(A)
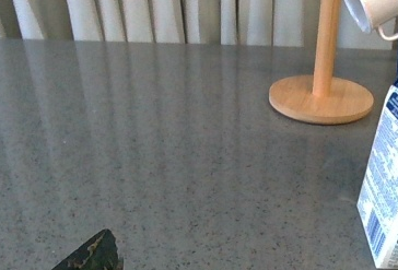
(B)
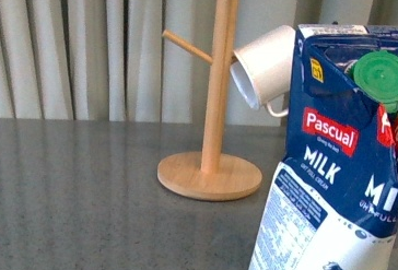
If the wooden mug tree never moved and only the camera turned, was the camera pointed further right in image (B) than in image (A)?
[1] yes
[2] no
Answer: 1
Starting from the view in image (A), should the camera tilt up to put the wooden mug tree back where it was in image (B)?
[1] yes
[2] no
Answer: 1
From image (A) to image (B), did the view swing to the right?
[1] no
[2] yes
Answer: 2
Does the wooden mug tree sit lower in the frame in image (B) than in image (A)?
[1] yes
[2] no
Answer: 1
